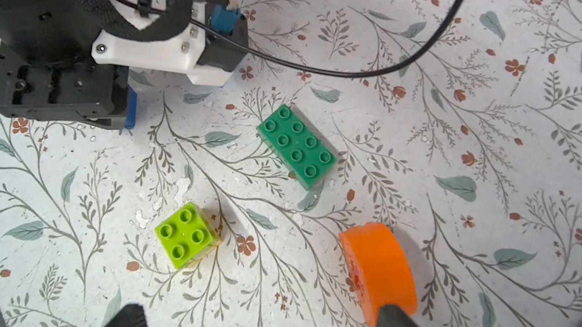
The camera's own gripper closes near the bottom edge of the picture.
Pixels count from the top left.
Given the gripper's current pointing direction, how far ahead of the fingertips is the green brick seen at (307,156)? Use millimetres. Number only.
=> 167
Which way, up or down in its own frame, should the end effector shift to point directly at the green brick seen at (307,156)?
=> down
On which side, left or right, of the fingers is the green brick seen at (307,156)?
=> right
